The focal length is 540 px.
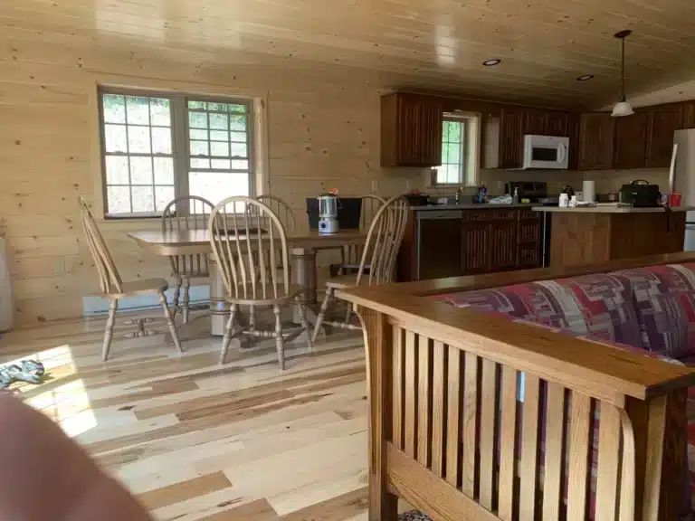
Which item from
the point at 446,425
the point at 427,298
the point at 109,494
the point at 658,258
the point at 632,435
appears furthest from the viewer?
the point at 658,258

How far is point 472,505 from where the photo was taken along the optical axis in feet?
3.99

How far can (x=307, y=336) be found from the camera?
3453 millimetres

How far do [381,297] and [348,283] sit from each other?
186 cm

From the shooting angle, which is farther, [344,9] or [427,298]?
[344,9]

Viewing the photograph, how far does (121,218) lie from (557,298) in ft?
12.5

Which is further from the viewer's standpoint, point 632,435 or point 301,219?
point 301,219

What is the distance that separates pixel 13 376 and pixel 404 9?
347 centimetres

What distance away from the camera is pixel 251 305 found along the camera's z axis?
10.3 feet

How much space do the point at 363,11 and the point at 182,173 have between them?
6.84 feet

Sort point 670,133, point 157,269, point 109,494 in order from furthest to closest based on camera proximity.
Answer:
point 670,133, point 157,269, point 109,494

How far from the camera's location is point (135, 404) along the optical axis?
2.55 m

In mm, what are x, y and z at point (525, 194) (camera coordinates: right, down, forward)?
(2122, -794, 6414)

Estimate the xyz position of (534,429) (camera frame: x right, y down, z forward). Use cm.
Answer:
(36, 33, 104)

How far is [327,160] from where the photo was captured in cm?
537

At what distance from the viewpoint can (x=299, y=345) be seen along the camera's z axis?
3535 mm

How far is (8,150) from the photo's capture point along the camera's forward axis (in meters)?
4.02

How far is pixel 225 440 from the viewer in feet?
7.23

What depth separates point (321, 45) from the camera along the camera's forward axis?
4438 mm

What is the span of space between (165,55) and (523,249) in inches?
166

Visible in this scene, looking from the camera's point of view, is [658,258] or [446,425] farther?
[658,258]

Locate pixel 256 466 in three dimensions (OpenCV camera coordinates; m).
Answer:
(-0.34, 0.77, 2.01)

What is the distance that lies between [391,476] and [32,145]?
3.91 m
